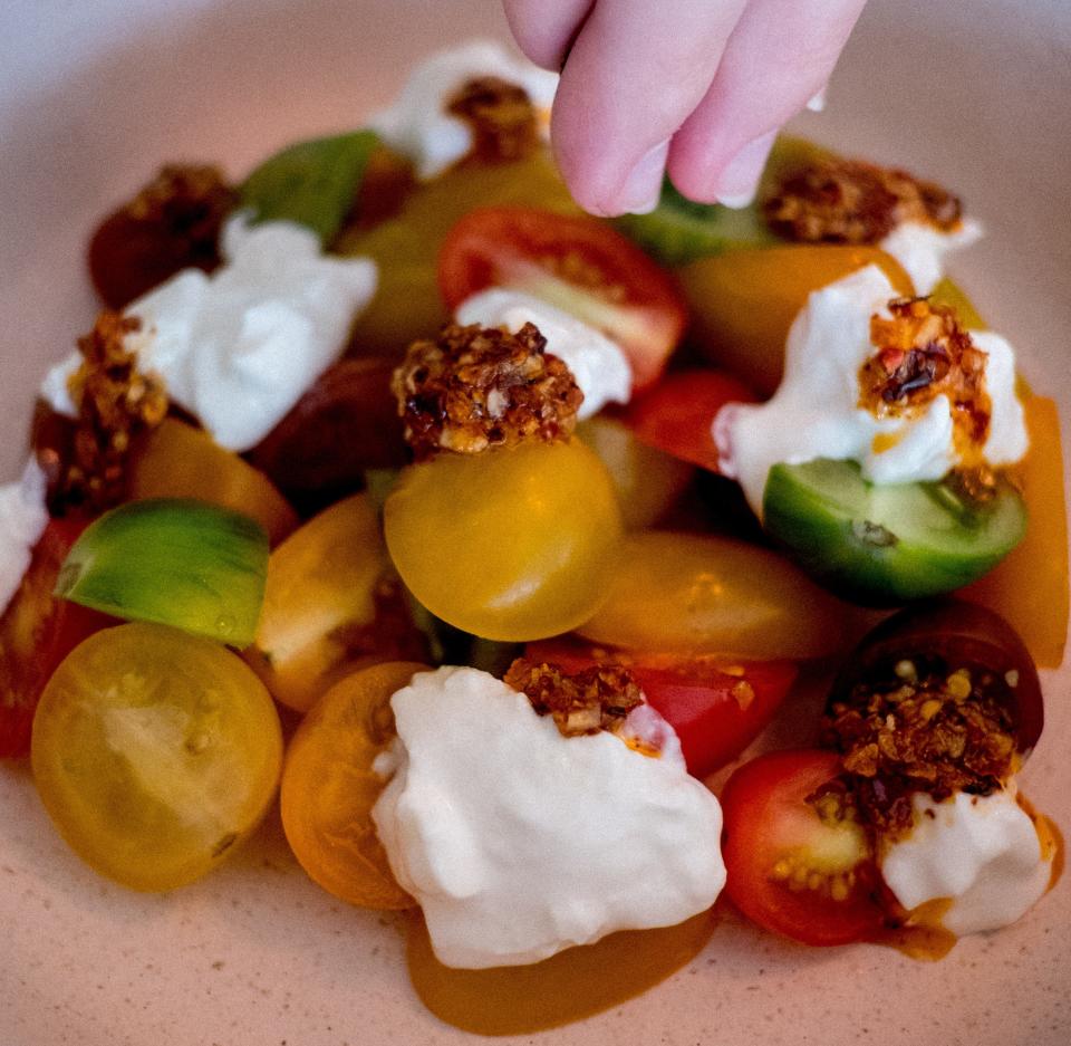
Query: Tell me the distance from the viewpoint to the yellow cherry tomato at [713, 602].
Result: Its depth is about 20.8 cm.
Query: Say how far the green tomato wedge at [887, 529] is from the yellow cherry tomato at [713, 602].
Result: 2.2 cm
Query: How far is the cheese curd piece at [537, 825] from where the picture was taken?
Result: Roughly 19.3 cm from the viewpoint.
Query: In this picture, how far from the camera is the green tomato wedge at [887, 529]?
Result: I'd say 20.3 cm.
Query: Roughly how far is the surface at [602, 253] from the red cherry tomato at [693, 694] in the actual scene?
Result: About 6.5 cm.
Query: How far off is the red cherry tomato at [693, 694] from whoever took this picture?
Result: Around 20.2 cm.
Query: Depth reading at the surface at [897, 881]?
Result: The camera is 19.6 cm from the surface at [897, 881].
